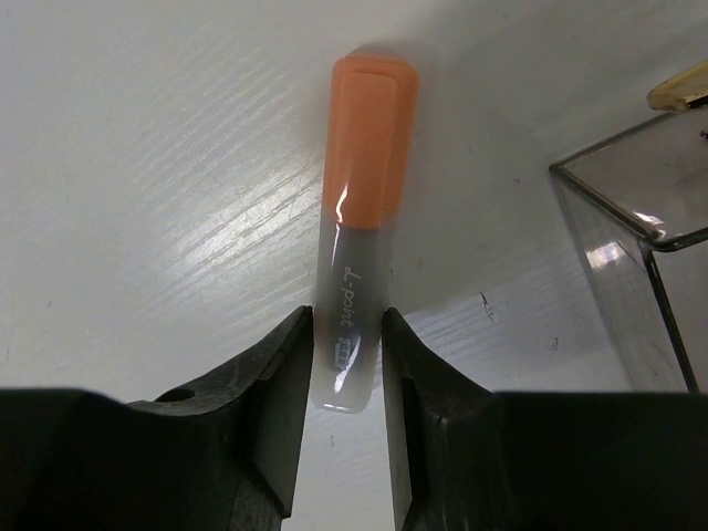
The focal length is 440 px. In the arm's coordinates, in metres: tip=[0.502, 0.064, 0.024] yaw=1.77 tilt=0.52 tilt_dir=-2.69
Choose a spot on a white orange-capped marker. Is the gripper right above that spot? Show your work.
White orange-capped marker: at (354, 254)
Going straight down, the gripper lands at: (346, 318)
Error right in the image ≈ 0.004 m
Error up in the image ≈ 0.027 m
Image right, in the arm's axes = (cos(yaw), sin(yaw)) = (cos(1.77), sin(1.77)) = (-0.198, 0.980)
Image up, in the arm's axes = (-sin(yaw), cos(yaw)) = (-0.980, -0.198)
Move = error right * image right + error up * image up = 0.004 * (-0.198, 0.980) + 0.027 * (-0.980, -0.198) = (-0.027, -0.001) m
Target = tip + move = (0.502, 0.064) + (-0.027, -0.001) = (0.475, 0.063) m
Distance to move = sqrt((-0.027)^2 + (-0.001)^2) = 0.027 m
Lined up (within 0.02 m)? 0.027 >= 0.02, so no
